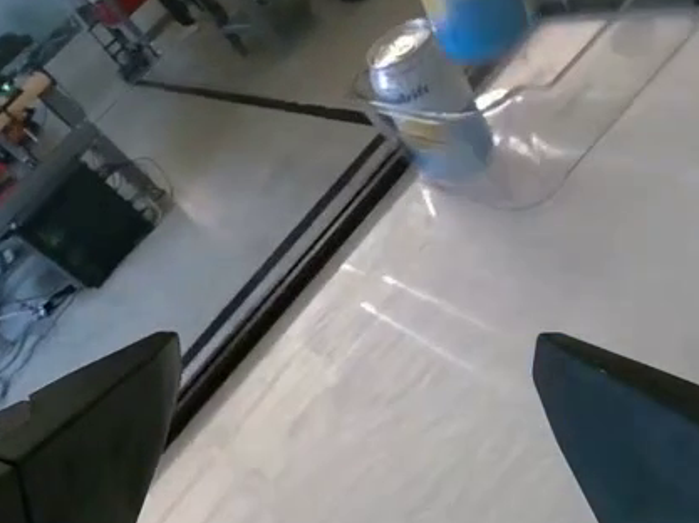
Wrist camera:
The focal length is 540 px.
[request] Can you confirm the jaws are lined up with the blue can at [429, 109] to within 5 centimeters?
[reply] nope
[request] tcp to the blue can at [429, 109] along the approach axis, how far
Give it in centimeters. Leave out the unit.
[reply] 33.0
